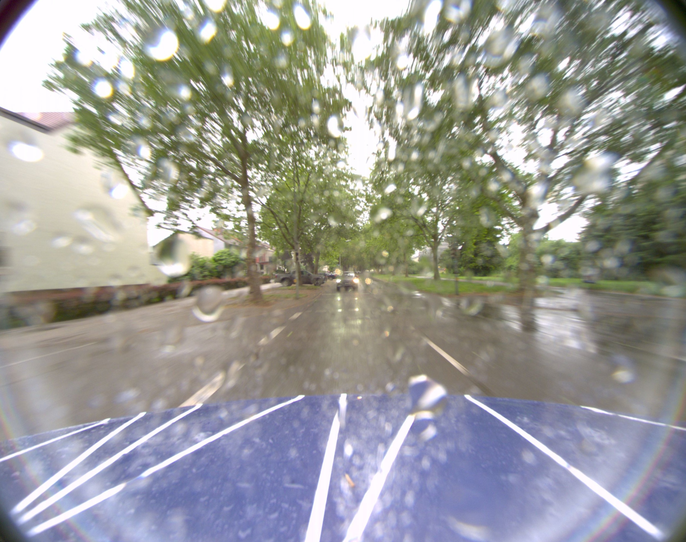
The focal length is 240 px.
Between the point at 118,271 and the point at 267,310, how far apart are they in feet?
48.8

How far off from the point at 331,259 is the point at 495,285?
31.4 meters

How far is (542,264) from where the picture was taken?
100 feet

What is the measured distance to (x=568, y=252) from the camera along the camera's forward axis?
28.7 meters

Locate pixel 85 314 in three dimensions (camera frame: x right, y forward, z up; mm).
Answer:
(-10742, 9991, -1671)

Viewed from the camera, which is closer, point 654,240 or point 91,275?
point 91,275

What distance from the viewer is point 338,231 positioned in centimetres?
3129

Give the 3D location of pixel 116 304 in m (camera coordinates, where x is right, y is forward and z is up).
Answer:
(-10.60, 11.20, -1.44)

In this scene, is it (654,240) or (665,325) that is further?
(654,240)

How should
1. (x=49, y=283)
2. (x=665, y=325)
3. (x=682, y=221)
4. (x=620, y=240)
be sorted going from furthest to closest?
1. (x=620, y=240)
2. (x=682, y=221)
3. (x=49, y=283)
4. (x=665, y=325)

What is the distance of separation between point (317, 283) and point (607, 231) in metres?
29.3

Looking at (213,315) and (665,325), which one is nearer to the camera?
(665,325)

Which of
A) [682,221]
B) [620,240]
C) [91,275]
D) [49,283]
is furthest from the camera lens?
[620,240]

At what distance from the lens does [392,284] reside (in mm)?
29509

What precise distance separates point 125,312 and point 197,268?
45.2 ft

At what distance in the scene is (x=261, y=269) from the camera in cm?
4670

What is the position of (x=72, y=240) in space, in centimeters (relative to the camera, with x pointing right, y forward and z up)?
(-1671, 1483, 206)

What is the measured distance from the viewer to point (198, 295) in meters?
17.7

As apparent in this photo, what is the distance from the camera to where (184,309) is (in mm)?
11990

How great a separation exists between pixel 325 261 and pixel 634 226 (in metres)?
39.7

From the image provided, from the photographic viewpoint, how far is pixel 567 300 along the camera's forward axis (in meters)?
11.1

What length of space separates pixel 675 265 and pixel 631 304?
14.4m

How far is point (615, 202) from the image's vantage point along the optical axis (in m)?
15.7
